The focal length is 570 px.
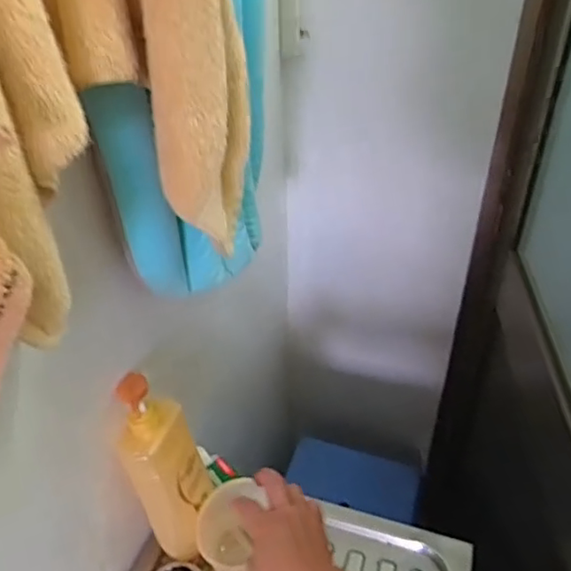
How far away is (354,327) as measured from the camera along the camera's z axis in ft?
3.56

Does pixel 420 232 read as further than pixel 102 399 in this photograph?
Yes

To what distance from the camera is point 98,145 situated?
462 millimetres

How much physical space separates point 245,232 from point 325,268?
417 mm

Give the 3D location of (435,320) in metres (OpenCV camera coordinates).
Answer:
(0.264, 0.060, 0.995)

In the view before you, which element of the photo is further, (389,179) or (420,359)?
(420,359)

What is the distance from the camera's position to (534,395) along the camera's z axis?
0.69 meters

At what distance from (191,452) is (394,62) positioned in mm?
562

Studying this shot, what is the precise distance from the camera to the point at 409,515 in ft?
3.52

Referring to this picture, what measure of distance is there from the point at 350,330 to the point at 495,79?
1.761ft

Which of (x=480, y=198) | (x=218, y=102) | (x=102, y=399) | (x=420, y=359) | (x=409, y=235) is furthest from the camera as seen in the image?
(x=420, y=359)

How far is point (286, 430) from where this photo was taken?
1.25 metres

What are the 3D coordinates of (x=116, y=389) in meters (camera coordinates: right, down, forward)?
(-0.170, 0.103, 0.603)

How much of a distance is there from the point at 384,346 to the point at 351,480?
0.906 ft

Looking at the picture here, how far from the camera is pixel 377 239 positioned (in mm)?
951

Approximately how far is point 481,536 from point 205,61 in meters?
0.79

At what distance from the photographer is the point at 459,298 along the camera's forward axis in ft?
3.10

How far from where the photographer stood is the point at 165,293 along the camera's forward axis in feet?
1.91

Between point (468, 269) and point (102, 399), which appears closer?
point (102, 399)

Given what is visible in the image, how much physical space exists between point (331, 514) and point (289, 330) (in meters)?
0.42

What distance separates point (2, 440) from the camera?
0.47m

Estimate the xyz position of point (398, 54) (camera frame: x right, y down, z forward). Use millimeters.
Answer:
(154, -313, 749)

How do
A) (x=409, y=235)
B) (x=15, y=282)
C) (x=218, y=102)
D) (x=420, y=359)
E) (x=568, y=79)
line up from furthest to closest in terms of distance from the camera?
(x=420, y=359)
(x=409, y=235)
(x=568, y=79)
(x=218, y=102)
(x=15, y=282)
